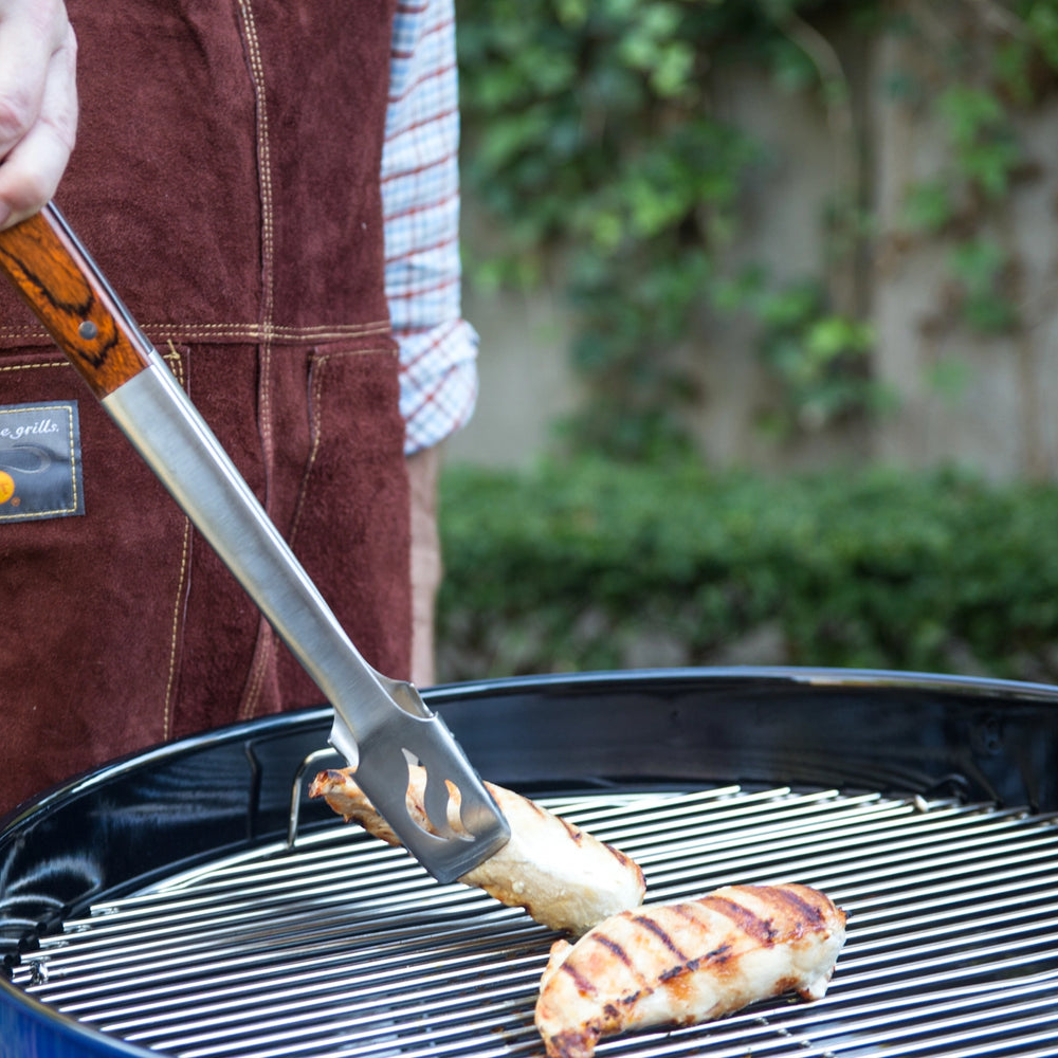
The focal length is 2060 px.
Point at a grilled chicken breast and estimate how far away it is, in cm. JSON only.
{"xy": [527, 857], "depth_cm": 90.7}
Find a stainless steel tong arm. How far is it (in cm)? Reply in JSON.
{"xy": [316, 636], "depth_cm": 86.1}
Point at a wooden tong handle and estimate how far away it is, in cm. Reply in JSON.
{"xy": [53, 279], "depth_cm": 84.7}
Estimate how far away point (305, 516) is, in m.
1.144
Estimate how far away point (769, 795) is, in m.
1.079
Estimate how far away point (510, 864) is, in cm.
90.9
